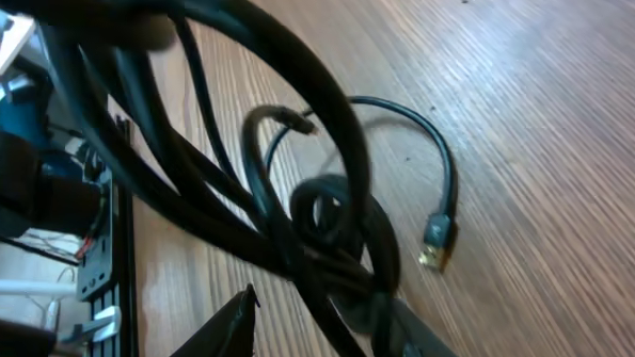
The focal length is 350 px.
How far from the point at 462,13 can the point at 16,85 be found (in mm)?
2353

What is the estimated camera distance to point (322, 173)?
272mm

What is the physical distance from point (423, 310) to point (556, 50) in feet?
0.568

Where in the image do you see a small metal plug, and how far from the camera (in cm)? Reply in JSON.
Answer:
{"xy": [437, 244], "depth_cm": 20.5}

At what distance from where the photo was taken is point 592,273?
0.164 m

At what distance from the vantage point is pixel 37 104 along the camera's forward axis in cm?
188.7

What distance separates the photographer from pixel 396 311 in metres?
0.079

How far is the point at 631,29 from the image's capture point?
7.35 inches

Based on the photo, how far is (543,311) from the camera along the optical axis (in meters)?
0.170

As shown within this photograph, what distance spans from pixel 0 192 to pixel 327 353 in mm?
315

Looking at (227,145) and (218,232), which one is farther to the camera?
(227,145)

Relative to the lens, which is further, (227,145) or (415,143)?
(227,145)

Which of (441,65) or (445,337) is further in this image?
(441,65)

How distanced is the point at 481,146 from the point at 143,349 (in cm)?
34.4

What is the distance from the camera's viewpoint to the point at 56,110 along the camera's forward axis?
1.978 meters

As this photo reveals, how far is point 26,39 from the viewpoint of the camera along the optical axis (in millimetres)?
1720

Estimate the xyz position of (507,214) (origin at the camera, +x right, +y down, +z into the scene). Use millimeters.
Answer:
(106, 20, 192)

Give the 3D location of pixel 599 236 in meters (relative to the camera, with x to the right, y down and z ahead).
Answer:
(0.138, 0.028, 0.167)
